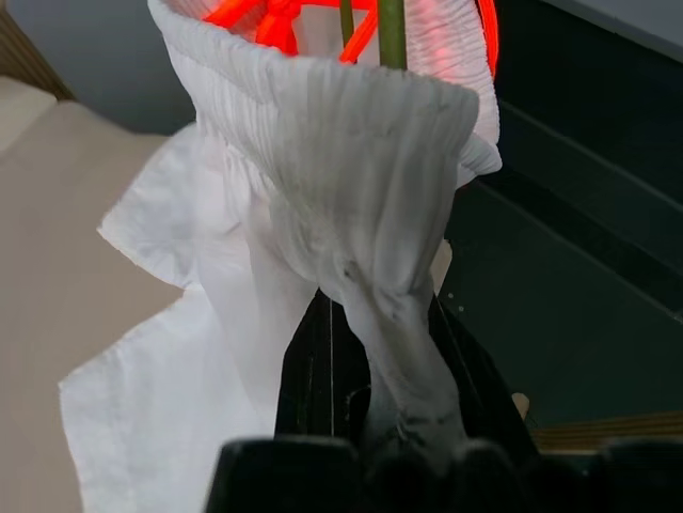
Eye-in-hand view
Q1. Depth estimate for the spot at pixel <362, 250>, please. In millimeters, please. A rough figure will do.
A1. 68

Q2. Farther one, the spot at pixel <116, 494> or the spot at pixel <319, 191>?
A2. spot at pixel <116, 494>

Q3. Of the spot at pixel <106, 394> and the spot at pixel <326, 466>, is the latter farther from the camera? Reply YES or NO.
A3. NO

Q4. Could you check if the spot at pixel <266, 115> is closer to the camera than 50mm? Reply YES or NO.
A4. NO

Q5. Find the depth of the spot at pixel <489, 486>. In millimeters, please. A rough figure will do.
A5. 52

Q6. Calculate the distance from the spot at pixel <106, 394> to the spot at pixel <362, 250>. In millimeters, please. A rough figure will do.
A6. 289

